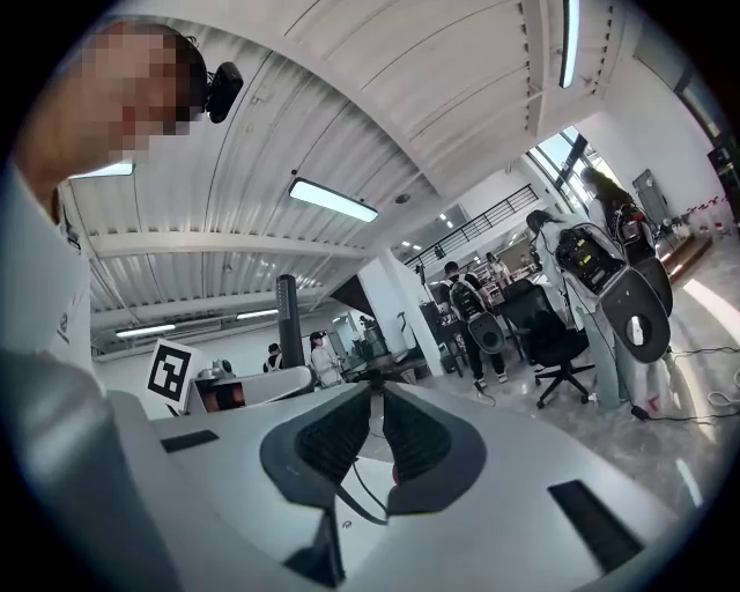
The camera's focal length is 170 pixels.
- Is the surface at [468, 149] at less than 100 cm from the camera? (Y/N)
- N
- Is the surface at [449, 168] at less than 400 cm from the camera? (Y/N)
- Y
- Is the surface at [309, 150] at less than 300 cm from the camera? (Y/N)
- Y
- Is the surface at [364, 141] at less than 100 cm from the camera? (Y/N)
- N
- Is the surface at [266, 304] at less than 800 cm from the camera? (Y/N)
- Y
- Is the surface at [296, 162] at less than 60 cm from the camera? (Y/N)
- N
